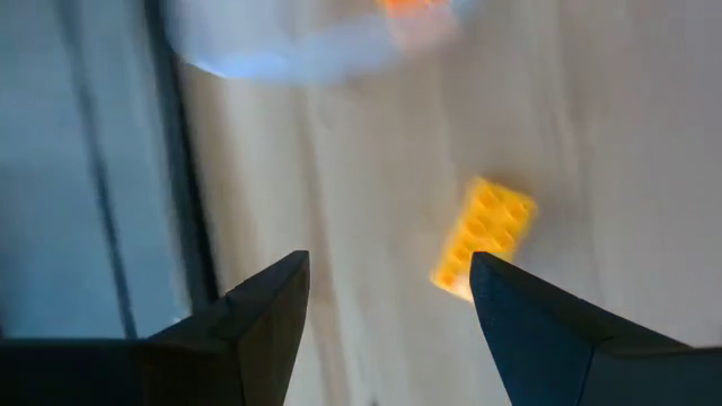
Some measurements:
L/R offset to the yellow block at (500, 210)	right by 6.2 cm
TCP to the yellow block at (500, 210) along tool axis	8.4 cm
